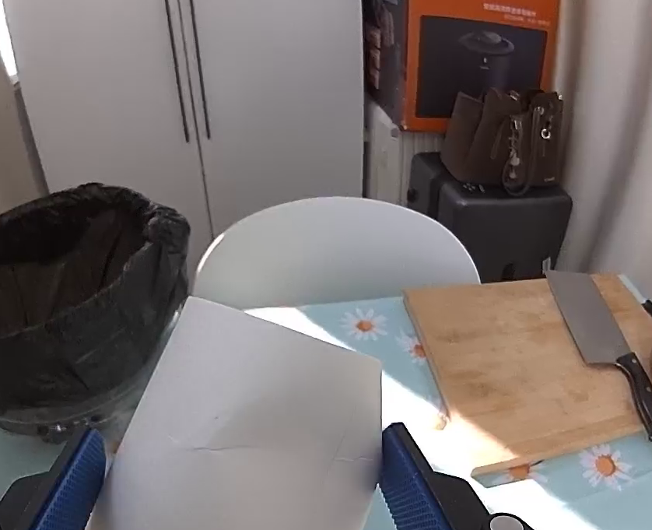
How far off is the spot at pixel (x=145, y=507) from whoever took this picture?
That's 3.3 inches.

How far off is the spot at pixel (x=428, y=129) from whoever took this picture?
That's 46.6 inches.

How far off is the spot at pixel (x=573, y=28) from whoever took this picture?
That's 39.9 inches.

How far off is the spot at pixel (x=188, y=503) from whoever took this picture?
That's 3.3 inches.

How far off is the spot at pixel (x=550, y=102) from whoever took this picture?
That's 39.5 inches.

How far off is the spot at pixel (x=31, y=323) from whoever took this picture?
That's 18.7 inches.

